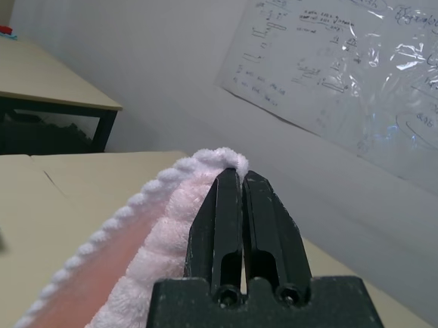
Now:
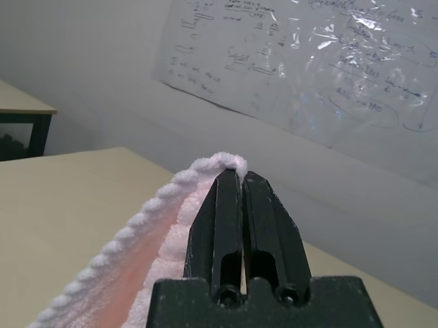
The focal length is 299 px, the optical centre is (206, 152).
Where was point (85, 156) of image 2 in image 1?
[146, 157]
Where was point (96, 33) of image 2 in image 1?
[166, 36]
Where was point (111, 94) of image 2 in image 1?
[173, 96]
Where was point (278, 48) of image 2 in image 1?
[353, 65]
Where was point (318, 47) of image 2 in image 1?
[399, 68]
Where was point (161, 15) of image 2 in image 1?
[232, 22]
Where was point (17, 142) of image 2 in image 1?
[82, 132]
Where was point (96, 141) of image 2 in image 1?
[153, 140]
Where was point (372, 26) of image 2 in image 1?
out of view
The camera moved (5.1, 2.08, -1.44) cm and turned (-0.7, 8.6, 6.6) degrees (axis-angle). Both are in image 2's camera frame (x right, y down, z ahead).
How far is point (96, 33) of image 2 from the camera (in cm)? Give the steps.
In image 1: (166, 36)
Lens distortion: small
Without the rotation = (166, 36) rotated by (0.7, -8.6, -6.6) degrees = (105, 36)
Shift in x = 105 - 96 = 9 px, too small to triangulate
Depth by eye ≈ 152.2 cm
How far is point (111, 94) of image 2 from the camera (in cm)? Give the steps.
In image 1: (173, 96)
Lens distortion: small
Without the rotation = (173, 96) rotated by (0.7, -8.6, -6.6) degrees = (120, 97)
Shift in x = 120 - 111 = 9 px, too small to triangulate
Depth by eye ≈ 153.9 cm
